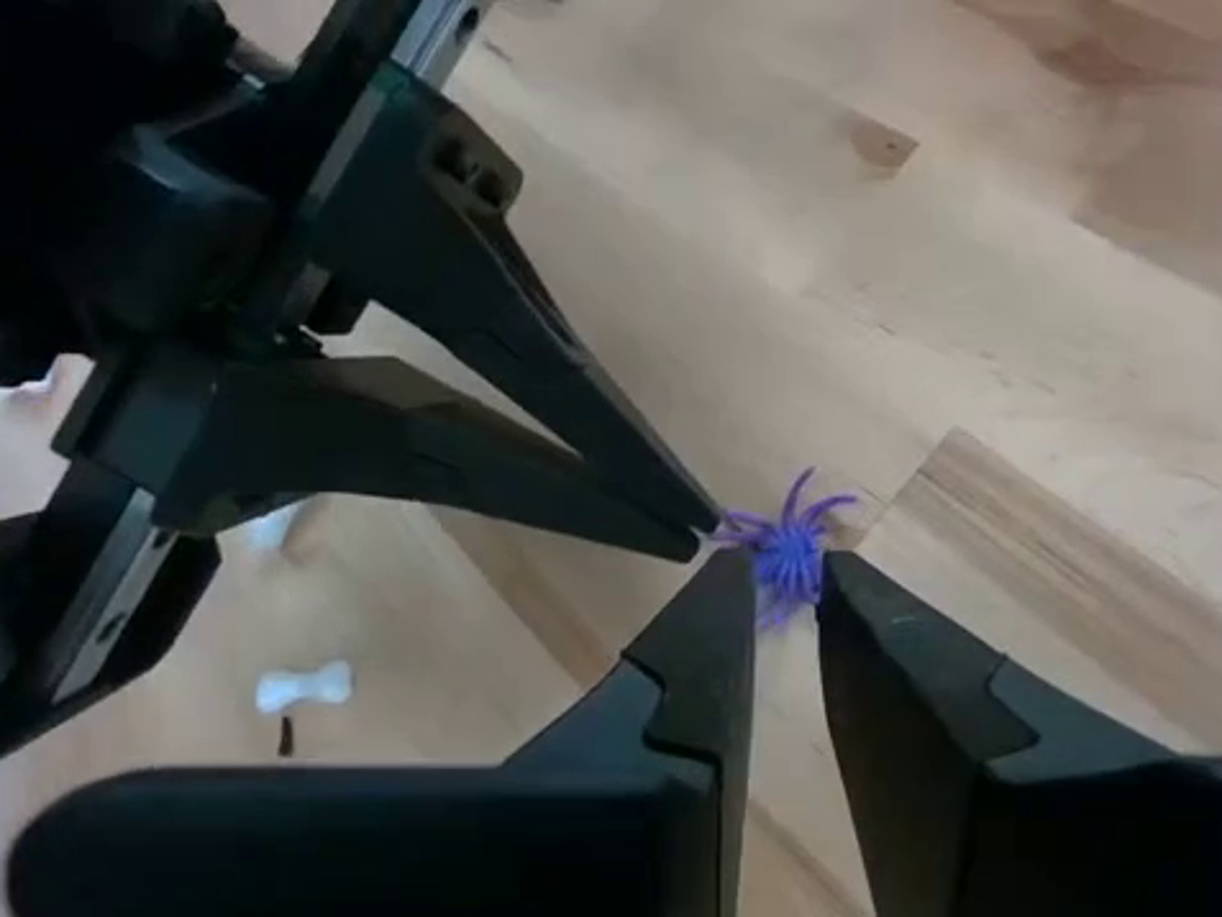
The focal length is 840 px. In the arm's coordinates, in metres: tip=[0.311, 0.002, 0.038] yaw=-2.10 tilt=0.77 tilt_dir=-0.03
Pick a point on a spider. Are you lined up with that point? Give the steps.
Spider: pixel (787, 541)
Going straight down, the gripper lands at: (889, 629)
Offset right in the picture: about -0.018 m
Offset up in the picture: about 0.017 m
Picture right, in the arm's axes = (cos(yaw), sin(yaw)) = (cos(-2.10), sin(-2.10)) = (-0.505, -0.863)
Picture up, in the arm's axes = (-sin(yaw), cos(yaw)) = (0.863, -0.505)
Move = offset right * picture right + offset up * picture up = -0.018 * (-0.505, -0.863) + 0.017 * (0.863, -0.505) = (0.024, 0.007) m
New position = tip + move = (0.311, 0.002) + (0.024, 0.007) = (0.335, 0.009) m
Distance to move = sqrt(0.024^2 + 0.007^2) = 0.025 m
Lined up (within 0.02 m)? 0.025 >= 0.02, so no
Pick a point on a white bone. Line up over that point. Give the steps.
White bone: pixel (285, 687)
Going straight down, the gripper lands at: (889, 629)
Offset right in the picture: about -0.141 m
Offset up in the picture: about -0.010 m
Picture right, in the arm's axes = (cos(yaw), sin(yaw)) = (cos(-2.10), sin(-2.10)) = (-0.505, -0.863)
Picture up, in the arm's axes = (-sin(yaw), cos(yaw)) = (0.863, -0.505)
Move = offset right * picture right + offset up * picture up = -0.141 * (-0.505, -0.863) + (-0.010) * (0.863, -0.505) = (0.063, 0.127) m
New position = tip + move = (0.311, 0.002) + (0.063, 0.127) = (0.374, 0.129) m
Distance to move = sqrt(0.063^2 + 0.127^2) = 0.142 m
Lined up before moving (within 0.02 m)? 0.142 >= 0.02, so no
